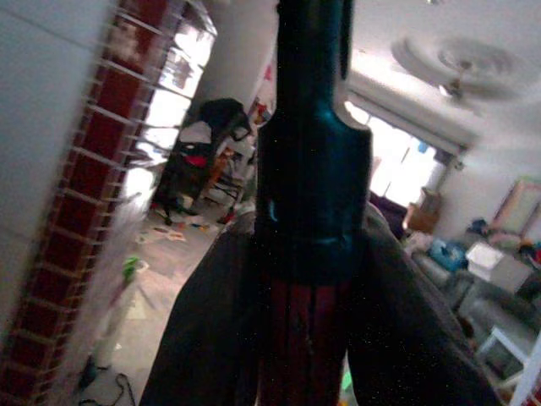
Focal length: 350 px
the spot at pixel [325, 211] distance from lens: 2.5 inches.
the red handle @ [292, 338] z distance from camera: 2.9 inches.
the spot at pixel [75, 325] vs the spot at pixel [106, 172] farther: The spot at pixel [75, 325].
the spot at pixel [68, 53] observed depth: 13.5 inches.
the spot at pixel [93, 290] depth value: 17.5 inches.
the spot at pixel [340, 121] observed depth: 2.4 inches.
